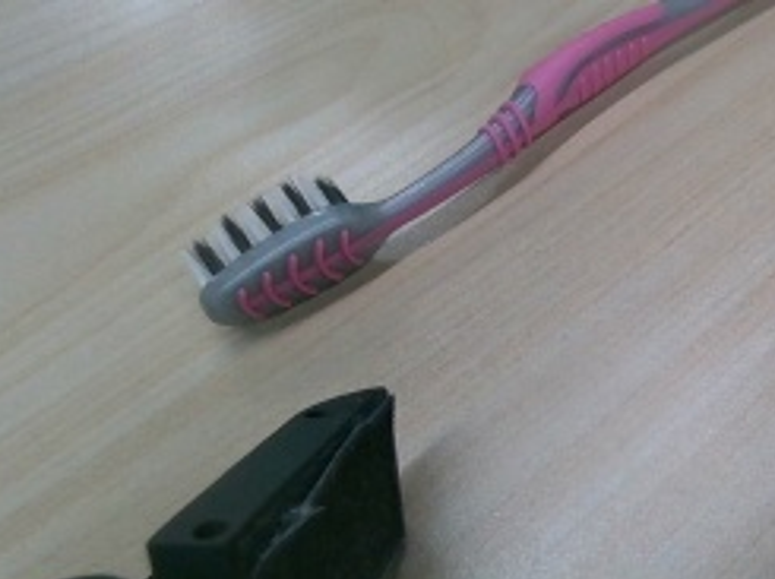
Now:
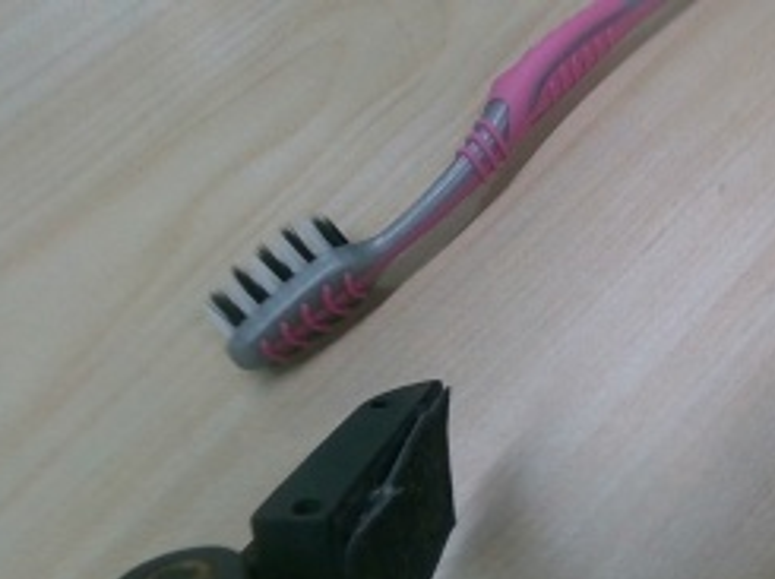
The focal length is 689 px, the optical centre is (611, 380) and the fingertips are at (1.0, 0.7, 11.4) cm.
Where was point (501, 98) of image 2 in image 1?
[529, 85]
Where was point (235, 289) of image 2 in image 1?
[220, 238]
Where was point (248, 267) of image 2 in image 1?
[238, 216]
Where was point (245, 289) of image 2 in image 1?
[230, 238]
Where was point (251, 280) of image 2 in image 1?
[239, 229]
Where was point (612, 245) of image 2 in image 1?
[631, 238]
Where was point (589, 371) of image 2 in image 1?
[598, 359]
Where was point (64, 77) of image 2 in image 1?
[90, 49]
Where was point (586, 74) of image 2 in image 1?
[618, 80]
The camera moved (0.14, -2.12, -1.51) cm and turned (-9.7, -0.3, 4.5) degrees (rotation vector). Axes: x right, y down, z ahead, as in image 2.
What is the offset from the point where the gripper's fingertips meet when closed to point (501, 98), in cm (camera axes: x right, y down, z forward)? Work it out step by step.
Match in image 1: (529, 85)
Lens distortion: small
Without the rotation = (529, 85) rotated by (9.7, 0.3, -4.5) degrees = (495, -57)
Shift in y = -57 - 98 = -155 px
Pixels from centre = -57 - 380 = -437 px
Depth = (focal length × move down - pixels from centre × move ahead) / shift = (689 × (-2.12) - (-437) × (-1.51)) / (-155) = (-1460.68 - 659.87) / (-155) = -2120.55 / (-155) = 13.7 cm
Right of the camera = (x - centre x) × depth / focal length = (501 - 611) × 13.7 / 689 = -2.2 cm
Down from the camera = (y - centre y) × depth / focal length = (98 - 380) × 13.7 / 689 = -5.6 cm
From the fingertips = (right, down, depth) - fingertips = (-2.2, -5.6, 13.7) - (1.0, 0.7, 11.4) = (-3.2, -6.3, 2.3) cm
Between the fingers? no
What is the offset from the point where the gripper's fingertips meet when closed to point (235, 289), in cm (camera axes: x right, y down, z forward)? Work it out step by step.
Match in image 1: (220, 238)
Lens distortion: small
Without the rotation = (220, 238) rotated by (9.7, 0.3, -4.5) degrees = (191, 145)
Shift in y = 145 - 289 = -144 px
Pixels from centre = 145 - 380 = -235 px
Depth = (focal length × move down - pixels from centre × move ahead) / shift = (689 × (-2.12) - (-235) × (-1.51)) / (-144) = (-1460.68 - 354.85) / (-144) = -1815.53 / (-144) = 12.6 cm
Right of the camera = (x - centre x) × depth / focal length = (235 - 611) × 12.6 / 689 = -6.9 cm
Down from the camera = (y - centre y) × depth / focal length = (289 - 380) × 12.6 / 689 = -1.7 cm
From the fingertips = (right, down, depth) - fingertips = (-6.9, -1.7, 12.6) - (1.0, 0.7, 11.4) = (-7.9, -2.4, 1.2) cm
Between the fingers? no
